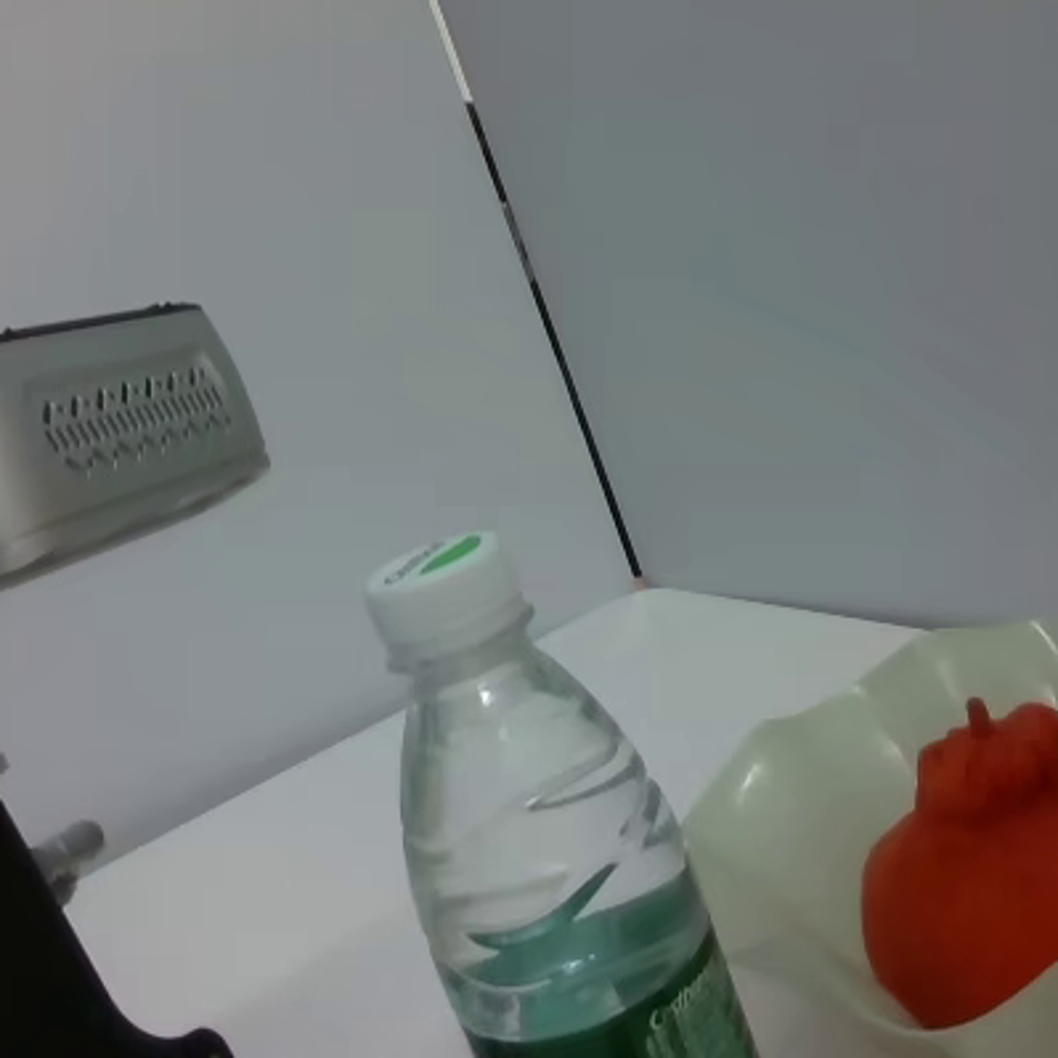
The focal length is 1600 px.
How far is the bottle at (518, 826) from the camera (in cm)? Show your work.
Physical size: about 5.6 cm
Edges: (405, 866), (653, 779)
Size in the image = sqrt((653 - 405)^2 + (866 - 779)^2) = 263 px
Depth = focal length * physical size / size in the image = 1600 * 5.6 / 263 = 34.1 cm
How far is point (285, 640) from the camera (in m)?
0.838
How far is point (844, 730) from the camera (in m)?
0.521
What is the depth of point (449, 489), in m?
0.870
